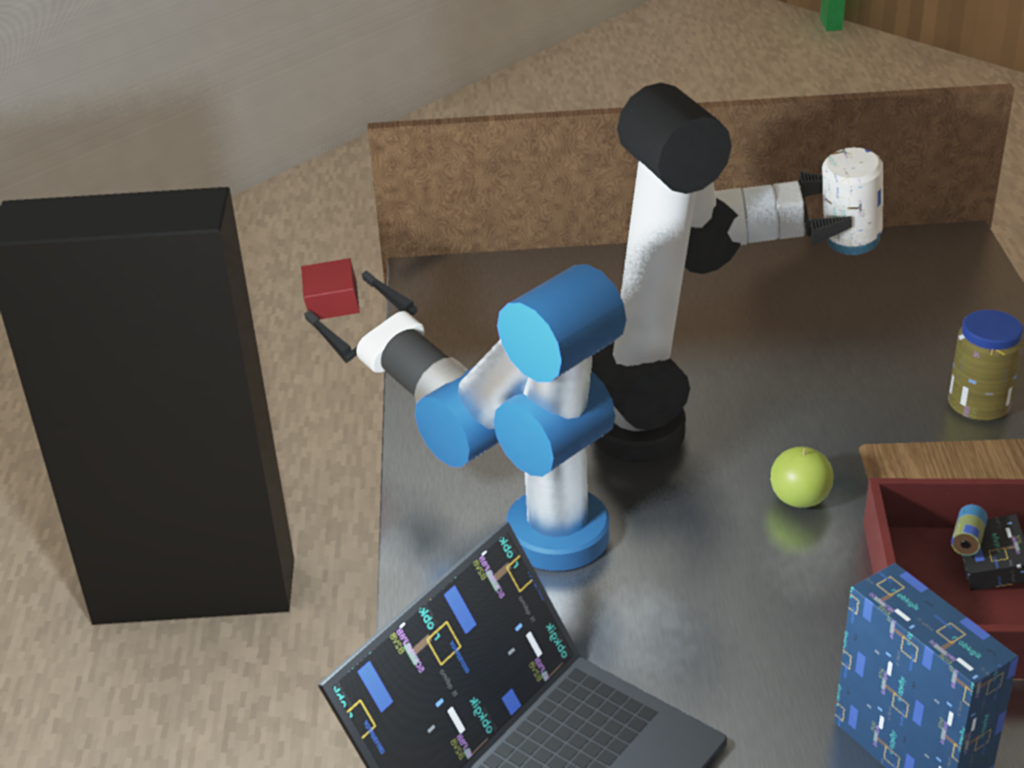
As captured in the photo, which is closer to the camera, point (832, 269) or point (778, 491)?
point (778, 491)

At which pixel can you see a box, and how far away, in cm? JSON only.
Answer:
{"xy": [920, 678], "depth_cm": 147.7}

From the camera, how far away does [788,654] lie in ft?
5.658

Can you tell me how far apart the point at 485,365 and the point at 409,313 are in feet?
0.822

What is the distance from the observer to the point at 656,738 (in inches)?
63.72

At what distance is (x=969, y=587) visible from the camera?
1.795 m

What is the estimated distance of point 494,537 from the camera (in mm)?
1663

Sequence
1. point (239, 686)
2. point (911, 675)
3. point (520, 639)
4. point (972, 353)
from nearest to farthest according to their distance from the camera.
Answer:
point (911, 675)
point (520, 639)
point (972, 353)
point (239, 686)

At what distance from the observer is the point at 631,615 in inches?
70.30

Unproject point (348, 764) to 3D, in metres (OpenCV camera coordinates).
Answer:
(-0.271, 0.630, 2.480)

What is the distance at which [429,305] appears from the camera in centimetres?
235.0

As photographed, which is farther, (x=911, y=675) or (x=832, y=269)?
(x=832, y=269)

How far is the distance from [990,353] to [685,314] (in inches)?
19.18

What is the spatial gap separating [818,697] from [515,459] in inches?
17.41

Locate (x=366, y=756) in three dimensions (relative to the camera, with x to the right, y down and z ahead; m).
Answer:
(-0.147, 0.377, 1.515)

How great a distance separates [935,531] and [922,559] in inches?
2.24

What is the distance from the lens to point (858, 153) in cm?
195.8

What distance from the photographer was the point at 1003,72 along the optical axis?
4.487 m

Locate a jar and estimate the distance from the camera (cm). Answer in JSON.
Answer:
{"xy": [854, 198], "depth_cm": 194.0}
